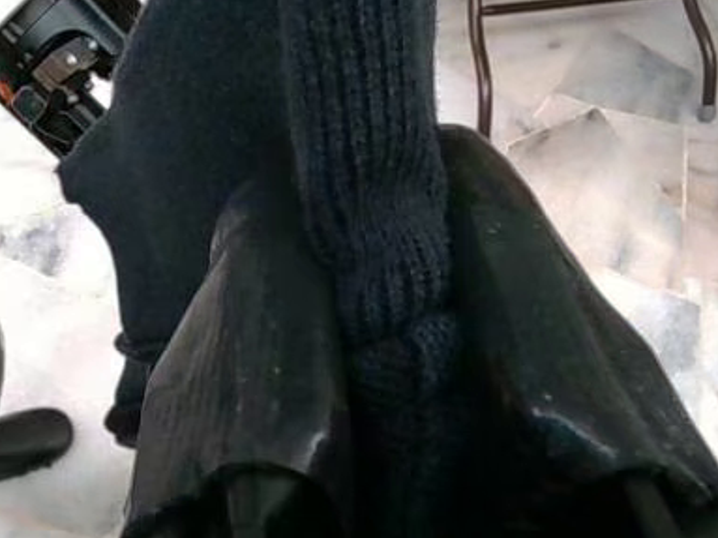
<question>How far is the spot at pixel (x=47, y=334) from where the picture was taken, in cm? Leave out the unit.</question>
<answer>88.5</answer>
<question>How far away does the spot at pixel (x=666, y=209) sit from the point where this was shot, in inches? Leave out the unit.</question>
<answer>47.2</answer>
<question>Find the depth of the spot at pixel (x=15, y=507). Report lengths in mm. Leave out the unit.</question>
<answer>803</answer>
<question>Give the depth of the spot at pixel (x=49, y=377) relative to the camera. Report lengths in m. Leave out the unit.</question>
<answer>0.866</answer>
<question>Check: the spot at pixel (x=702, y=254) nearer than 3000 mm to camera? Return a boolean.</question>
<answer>true</answer>
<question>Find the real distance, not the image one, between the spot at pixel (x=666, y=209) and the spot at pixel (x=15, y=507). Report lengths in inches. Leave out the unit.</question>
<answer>39.3</answer>
